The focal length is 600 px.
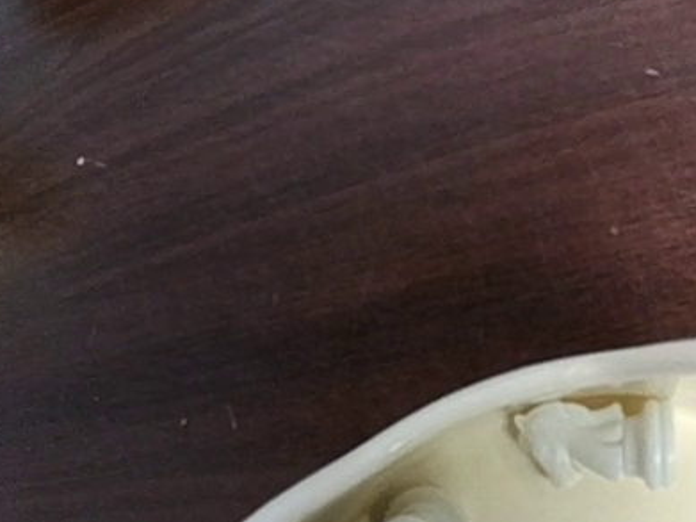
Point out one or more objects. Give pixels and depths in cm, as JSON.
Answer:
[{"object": "knight", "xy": [593, 439], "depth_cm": 10.2}]

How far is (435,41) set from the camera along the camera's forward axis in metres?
0.152

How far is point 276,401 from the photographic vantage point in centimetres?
14.2

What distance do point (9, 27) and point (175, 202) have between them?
0.136 m

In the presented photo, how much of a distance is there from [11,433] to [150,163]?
0.096m

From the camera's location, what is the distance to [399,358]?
0.135 metres

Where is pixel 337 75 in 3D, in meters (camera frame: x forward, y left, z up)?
(0.158, 0.004, 0.050)

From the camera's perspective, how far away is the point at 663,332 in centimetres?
11.8

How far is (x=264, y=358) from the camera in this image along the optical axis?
0.145m

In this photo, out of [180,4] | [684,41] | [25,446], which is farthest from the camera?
[180,4]

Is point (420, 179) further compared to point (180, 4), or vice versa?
point (180, 4)

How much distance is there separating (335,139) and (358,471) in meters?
0.091

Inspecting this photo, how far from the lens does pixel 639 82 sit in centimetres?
13.3

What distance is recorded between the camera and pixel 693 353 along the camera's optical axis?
6.8 centimetres

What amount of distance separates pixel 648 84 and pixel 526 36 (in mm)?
35

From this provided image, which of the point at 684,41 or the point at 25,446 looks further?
the point at 25,446

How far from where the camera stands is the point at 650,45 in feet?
0.439

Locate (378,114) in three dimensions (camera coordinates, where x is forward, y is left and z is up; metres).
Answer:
(0.151, -0.007, 0.038)
